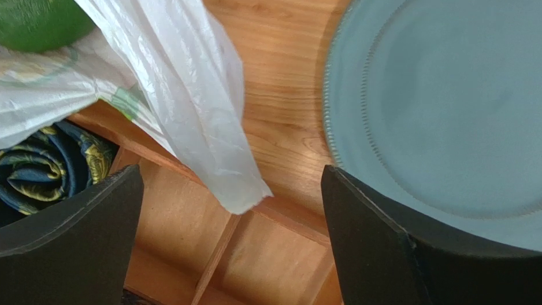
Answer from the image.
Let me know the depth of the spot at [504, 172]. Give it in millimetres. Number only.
273
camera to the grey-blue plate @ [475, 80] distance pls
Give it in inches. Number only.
10.4
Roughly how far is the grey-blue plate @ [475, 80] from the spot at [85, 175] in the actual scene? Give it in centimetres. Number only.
26.3
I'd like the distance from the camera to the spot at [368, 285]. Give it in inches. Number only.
4.1
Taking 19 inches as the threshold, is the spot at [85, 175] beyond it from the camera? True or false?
False
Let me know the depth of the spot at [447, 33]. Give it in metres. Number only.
0.259
